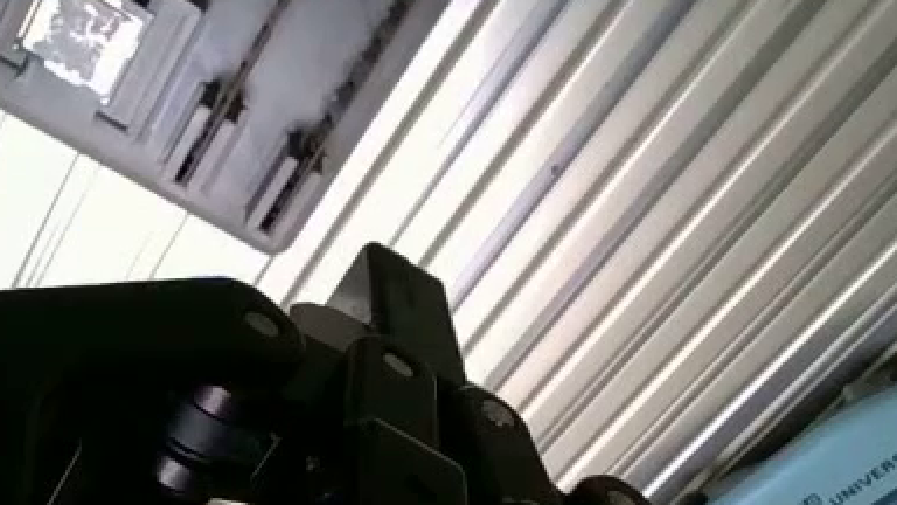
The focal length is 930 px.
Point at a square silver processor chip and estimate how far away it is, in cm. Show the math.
Pixel: (87, 29)
Edges: (35, 5), (132, 56)
Apparent size = √((132 − 35)² + (56 − 5)²) = 110 px
Real size ≈ 3.6 cm
Depth = focal length × real size ÷ apparent size = 930 × 3.6 ÷ 110 = 30.4 cm
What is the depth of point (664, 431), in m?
0.427
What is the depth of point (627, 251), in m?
0.381
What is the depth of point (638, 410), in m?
0.421
